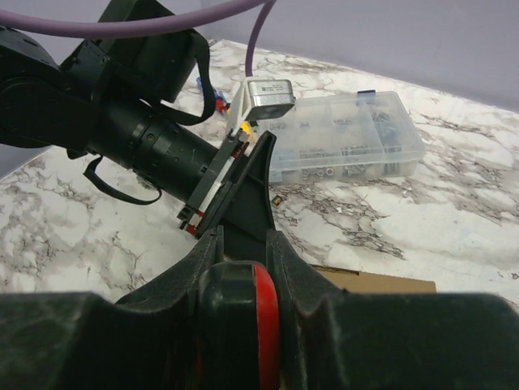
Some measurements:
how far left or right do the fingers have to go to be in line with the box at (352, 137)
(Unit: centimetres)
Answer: right: 12.5 centimetres
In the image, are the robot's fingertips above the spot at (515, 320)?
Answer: yes
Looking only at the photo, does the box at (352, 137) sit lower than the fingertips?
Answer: no
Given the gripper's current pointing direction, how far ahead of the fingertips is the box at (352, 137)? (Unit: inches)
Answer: 9.7 inches
